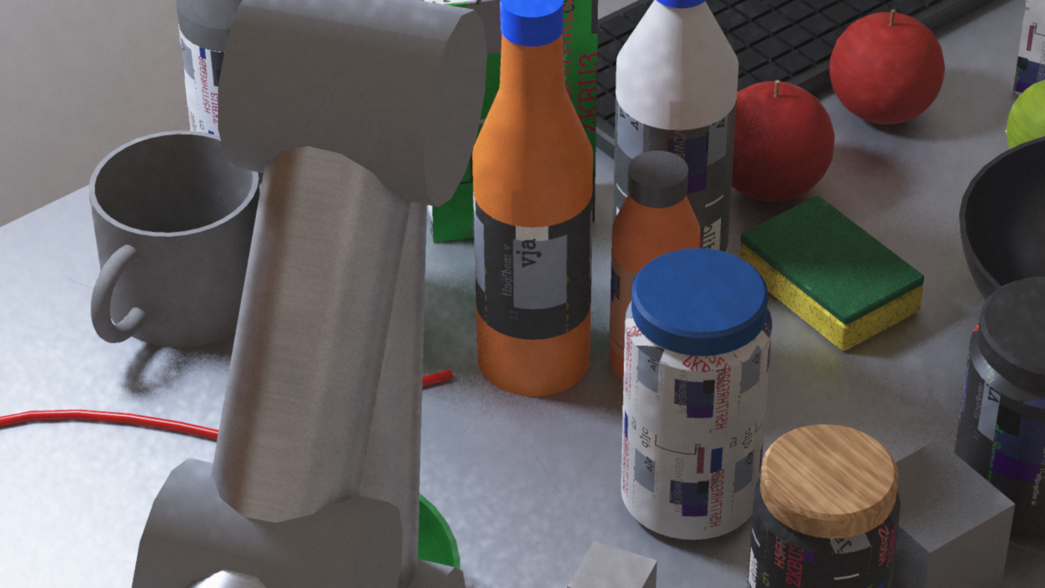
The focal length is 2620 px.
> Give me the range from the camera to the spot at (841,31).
159 cm or so.
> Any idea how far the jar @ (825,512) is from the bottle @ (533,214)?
Around 24 cm, point to point.
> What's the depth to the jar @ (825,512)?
I'd estimate 113 cm.
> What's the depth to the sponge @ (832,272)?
That's 140 cm.
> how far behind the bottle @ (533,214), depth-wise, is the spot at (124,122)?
The spot at (124,122) is 42 cm farther back.
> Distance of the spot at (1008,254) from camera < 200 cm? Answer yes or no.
Yes.
